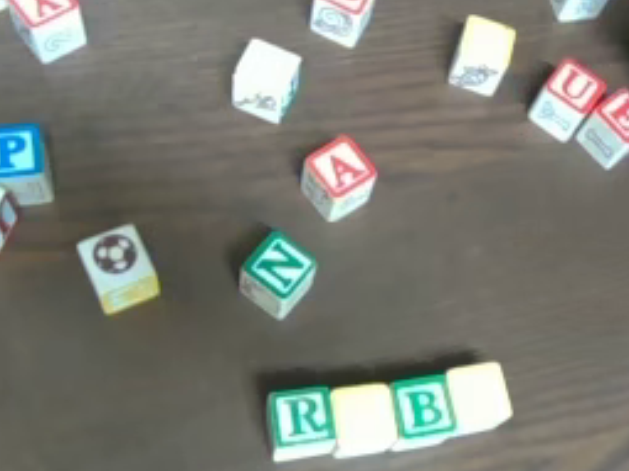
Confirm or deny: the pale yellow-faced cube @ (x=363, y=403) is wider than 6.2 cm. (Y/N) N
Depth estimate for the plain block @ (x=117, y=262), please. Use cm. Around 40.0 cm
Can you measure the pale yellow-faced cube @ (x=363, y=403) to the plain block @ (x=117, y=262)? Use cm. Around 14.1 cm
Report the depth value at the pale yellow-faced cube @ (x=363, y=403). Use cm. Around 39.7 cm
